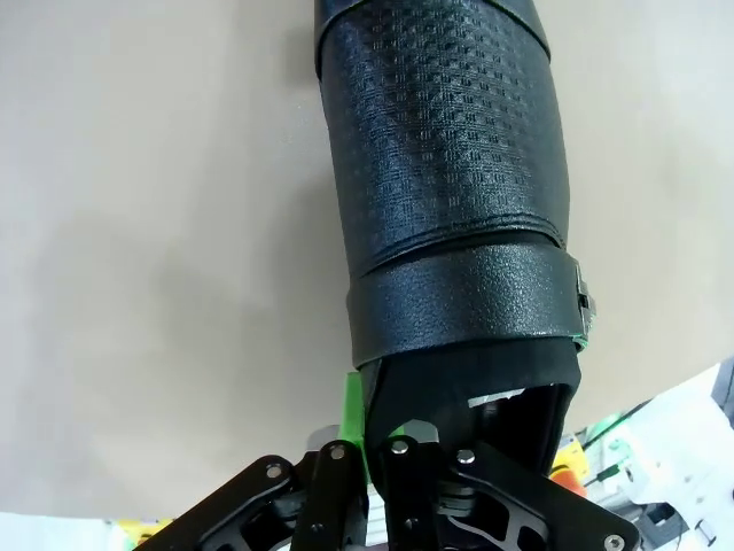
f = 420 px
<question>I need to know if the spot at pixel (75, 367) is closer than 10 inches to the camera. (yes/no)</question>
<answer>yes</answer>
<question>distance from camera to the spot at pixel (372, 51)?</question>
<answer>4.2 inches</answer>
<question>Determine whether the spot at pixel (354, 222) is positioned at a distance of less than 6 inches from the camera. (yes/no)</question>
<answer>yes</answer>
